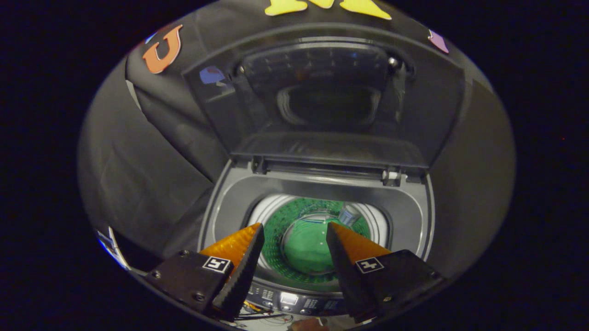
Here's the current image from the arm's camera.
1. 0.3 meters: is the top-loading washing machine seen at (410, 207) farther than that from the camera?
no
2. Please determine how far apart the top-loading washing machine seen at (410, 207) and pixel (190, 122) are. [metres]
approximately 0.889 meters
3. Would pixel (211, 100) be more than 0.28 meters from the camera in this shot?
no
4. What's the depth of pixel (394, 164) in this frame? [metres]
approximately 0.175 meters
5. From this vantage point, how far off is pixel (239, 67)? [metres]
approximately 0.127 meters
6. Camera-to-pixel (322, 114) range? [metres]
approximately 0.175 meters
7. From the camera, how far is pixel (355, 96)? [metres]
approximately 0.142 meters
